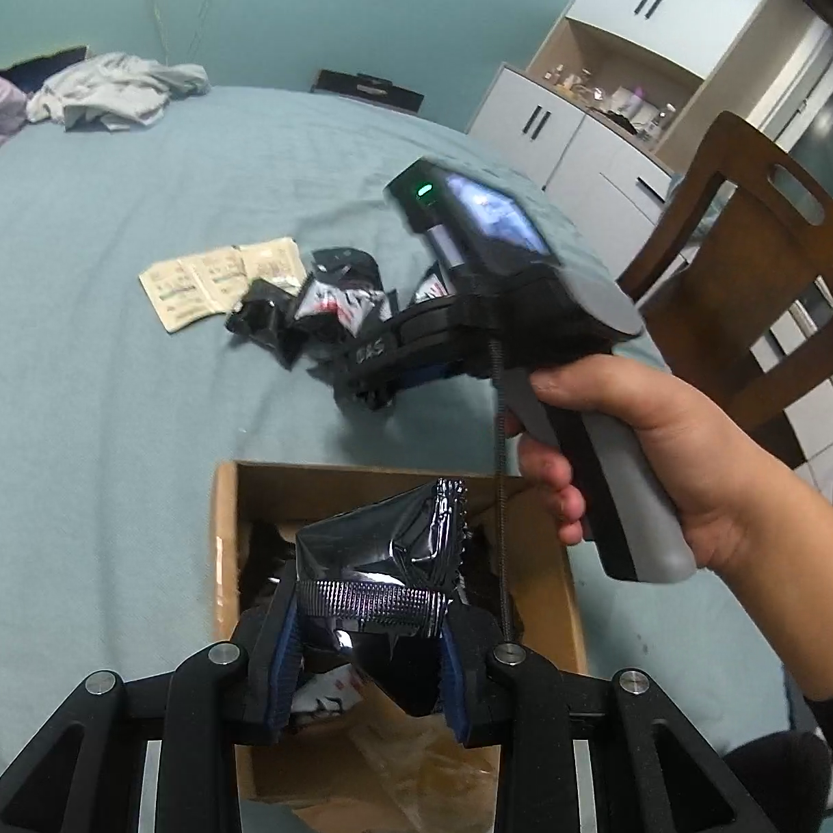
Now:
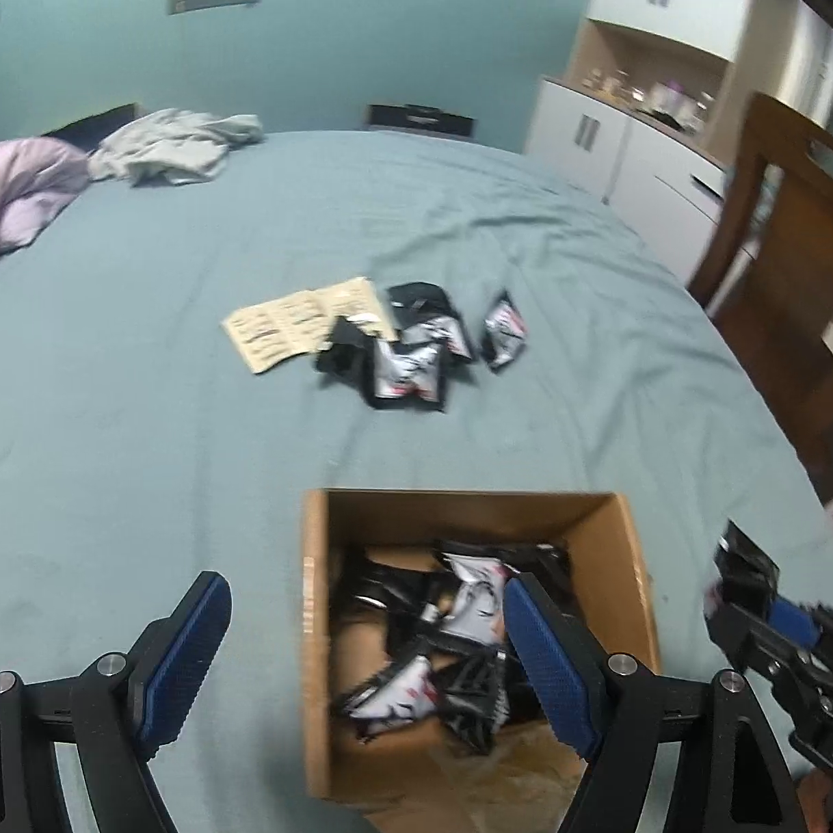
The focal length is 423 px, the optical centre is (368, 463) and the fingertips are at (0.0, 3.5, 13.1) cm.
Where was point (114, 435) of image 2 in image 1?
[21, 397]
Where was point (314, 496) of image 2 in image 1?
[225, 469]
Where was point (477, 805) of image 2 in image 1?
[409, 799]
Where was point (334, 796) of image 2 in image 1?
[261, 796]
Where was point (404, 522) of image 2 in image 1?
[317, 498]
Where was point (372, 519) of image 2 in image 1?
[284, 494]
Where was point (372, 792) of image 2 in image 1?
[300, 790]
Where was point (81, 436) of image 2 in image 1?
out of view
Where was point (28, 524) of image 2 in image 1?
out of view
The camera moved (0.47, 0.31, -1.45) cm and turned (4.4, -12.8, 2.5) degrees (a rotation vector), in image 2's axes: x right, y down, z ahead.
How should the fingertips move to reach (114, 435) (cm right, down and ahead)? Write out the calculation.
Same point in image 1: (21, 397)
Lens distortion: too large to triangulate
Depth by eye ≈ 27.0 cm
Right of the camera ≈ -18.6 cm
Down from the camera ≈ -2.0 cm
From the fingertips = (right, down, depth) - fingertips = (-18.6, -2.0, 27.0) - (0.0, 3.5, 13.1) = (-18.6, -5.5, 13.9) cm
If I closed now, would that point be between the fingertips? no
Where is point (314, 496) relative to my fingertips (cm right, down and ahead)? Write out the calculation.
Same point in image 1: (225, 469)
Lens distortion: too large to triangulate
Depth by eye ≈ 17.9 cm
Right of the camera = (x - centre x) × depth / focal length = (314 - 368) × 17.9 / 423 = -2.3 cm
Down from the camera = (y - centre y) × depth / focal length = (496 - 463) × 17.9 / 423 = 1.4 cm
From the fingertips = (right, down, depth) - fingertips = (-2.3, 1.4, 17.9) - (0.0, 3.5, 13.1) = (-2.3, -2.1, 4.8) cm
If I closed now, would that point be between the fingertips? no
